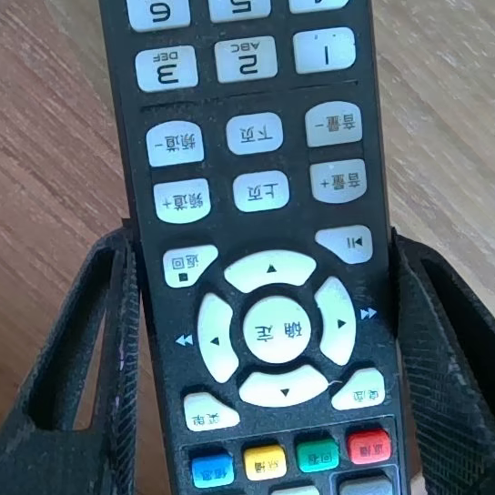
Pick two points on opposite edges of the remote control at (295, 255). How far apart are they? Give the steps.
Real span ≈ 4.6 cm
Edges: (141, 269), (387, 248)
Apparent span = sqrt((387 - 141)^2 + (269 - 248)^2) = 247 px
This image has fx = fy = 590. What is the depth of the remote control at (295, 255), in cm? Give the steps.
Distance from the camera = focal length * real span / apparent span = 590 * 4.6 / 247 = 11.0 cm
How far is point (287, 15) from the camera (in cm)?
10.4
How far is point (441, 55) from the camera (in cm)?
15.0
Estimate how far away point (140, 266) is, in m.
0.11
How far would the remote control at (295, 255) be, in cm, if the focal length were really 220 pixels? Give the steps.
Distance from the camera = focal length * real span / apparent span = 220 * 4.6 / 247 = 4.1 cm
